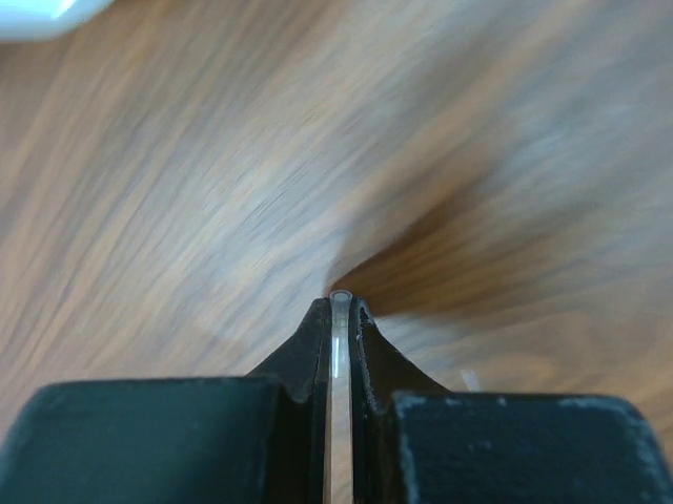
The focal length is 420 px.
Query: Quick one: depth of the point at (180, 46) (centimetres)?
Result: 12.8 centimetres, roughly.
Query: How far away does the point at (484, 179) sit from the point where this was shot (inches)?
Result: It's roughly 4.8 inches from the lens.
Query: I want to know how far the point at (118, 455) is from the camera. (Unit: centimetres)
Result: The point at (118, 455) sits about 3.1 centimetres away.
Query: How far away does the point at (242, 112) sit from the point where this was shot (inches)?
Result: Close to 5.2 inches.
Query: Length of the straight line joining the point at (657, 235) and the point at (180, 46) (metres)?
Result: Estimated: 0.152 metres.
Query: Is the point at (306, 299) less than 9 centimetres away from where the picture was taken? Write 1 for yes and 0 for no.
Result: 0
